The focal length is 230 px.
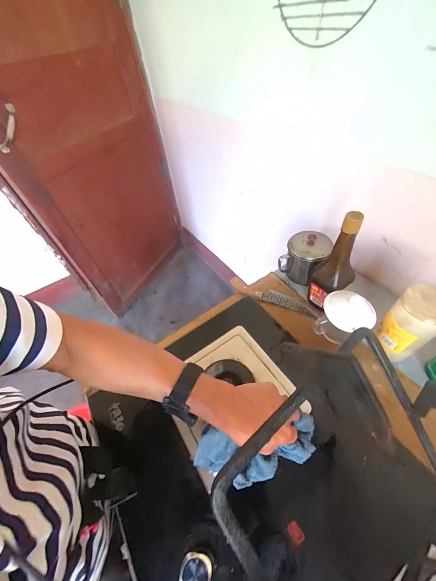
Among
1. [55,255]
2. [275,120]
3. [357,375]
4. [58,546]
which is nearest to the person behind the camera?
[357,375]

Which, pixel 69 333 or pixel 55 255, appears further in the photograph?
pixel 55 255

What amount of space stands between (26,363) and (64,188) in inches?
47.60

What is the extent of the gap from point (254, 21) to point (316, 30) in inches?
4.90

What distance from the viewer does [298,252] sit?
62.0cm

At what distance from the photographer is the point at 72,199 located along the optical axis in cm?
116.8

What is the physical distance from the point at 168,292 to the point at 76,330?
1.439m

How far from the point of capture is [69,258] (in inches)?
60.58

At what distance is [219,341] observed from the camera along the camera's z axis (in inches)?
19.95

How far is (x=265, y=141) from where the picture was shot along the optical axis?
119.3cm

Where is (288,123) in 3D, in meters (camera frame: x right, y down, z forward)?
(0.324, -0.764, 1.065)

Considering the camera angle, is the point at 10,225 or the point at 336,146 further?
the point at 10,225

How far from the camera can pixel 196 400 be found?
29.1 cm

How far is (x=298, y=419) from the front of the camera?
0.363 metres

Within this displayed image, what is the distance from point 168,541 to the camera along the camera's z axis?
1.506ft

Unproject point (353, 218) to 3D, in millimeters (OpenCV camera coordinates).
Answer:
(251, -134, 431)

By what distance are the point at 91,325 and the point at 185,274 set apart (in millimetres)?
1424

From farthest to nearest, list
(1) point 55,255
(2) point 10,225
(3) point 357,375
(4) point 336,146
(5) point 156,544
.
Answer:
(1) point 55,255 → (2) point 10,225 → (4) point 336,146 → (5) point 156,544 → (3) point 357,375

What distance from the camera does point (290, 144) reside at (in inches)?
46.25

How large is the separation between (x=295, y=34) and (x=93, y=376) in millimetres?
735

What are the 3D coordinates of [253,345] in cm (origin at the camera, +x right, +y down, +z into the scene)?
(7.5, 11.7, 49.6)

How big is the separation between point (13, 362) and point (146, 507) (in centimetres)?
48.6
